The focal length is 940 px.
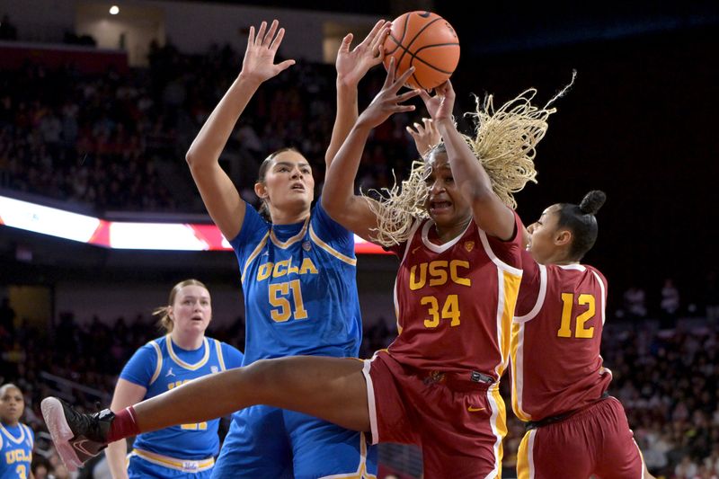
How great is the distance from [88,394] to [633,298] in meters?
10.8

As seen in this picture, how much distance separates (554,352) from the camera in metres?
4.92

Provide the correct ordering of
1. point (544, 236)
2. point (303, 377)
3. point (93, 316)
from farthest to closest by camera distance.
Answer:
point (93, 316) → point (544, 236) → point (303, 377)

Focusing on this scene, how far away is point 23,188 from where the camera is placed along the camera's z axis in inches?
645

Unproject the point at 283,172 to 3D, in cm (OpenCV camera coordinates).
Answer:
(-36, -31, 442)

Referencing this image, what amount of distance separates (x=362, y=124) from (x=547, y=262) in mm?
1843

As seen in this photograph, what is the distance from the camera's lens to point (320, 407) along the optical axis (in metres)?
3.64

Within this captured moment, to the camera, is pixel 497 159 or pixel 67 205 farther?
pixel 67 205

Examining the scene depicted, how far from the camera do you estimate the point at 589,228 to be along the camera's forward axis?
201 inches

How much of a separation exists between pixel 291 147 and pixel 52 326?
50.7 feet

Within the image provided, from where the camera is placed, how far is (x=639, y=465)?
16.3 ft

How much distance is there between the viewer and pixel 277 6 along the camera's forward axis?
2438 cm

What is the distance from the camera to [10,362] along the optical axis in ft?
52.5

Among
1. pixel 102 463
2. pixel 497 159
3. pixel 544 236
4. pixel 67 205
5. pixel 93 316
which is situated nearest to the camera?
pixel 497 159

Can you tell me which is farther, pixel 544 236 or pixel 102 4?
pixel 102 4

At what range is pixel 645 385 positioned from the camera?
1652cm

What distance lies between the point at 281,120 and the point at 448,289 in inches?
701

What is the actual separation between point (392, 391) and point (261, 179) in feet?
4.63

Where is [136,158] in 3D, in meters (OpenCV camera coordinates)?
(-4.44, -1.61, 18.80)

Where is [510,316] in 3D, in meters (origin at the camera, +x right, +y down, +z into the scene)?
(0.62, 0.32, 3.88)

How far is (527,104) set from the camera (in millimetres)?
4582

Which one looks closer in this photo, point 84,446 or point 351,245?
point 84,446

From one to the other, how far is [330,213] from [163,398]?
40.1 inches
